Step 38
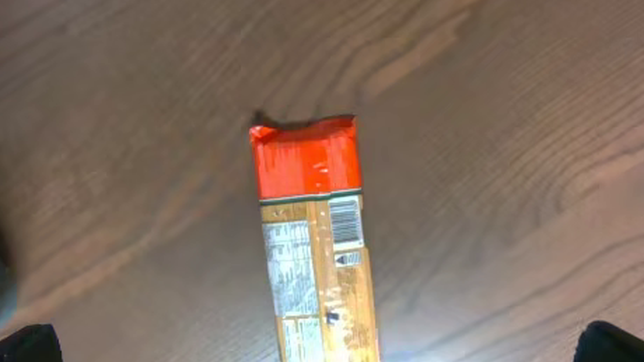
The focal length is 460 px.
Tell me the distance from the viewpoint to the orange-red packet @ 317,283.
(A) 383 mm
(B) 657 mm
A
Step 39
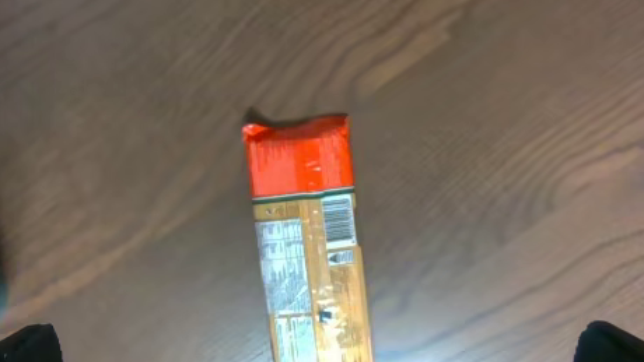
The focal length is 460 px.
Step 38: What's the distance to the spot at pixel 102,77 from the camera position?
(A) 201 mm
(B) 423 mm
B
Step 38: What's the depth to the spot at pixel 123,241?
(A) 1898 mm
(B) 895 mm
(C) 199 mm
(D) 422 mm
D
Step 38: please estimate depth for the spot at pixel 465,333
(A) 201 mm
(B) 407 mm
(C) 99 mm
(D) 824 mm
B
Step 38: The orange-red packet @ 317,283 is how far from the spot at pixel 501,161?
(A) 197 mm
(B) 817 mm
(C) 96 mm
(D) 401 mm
A
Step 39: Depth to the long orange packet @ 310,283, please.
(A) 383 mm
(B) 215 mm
A
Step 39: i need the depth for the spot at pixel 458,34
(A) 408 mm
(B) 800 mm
A
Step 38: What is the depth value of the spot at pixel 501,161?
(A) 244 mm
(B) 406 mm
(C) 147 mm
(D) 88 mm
B
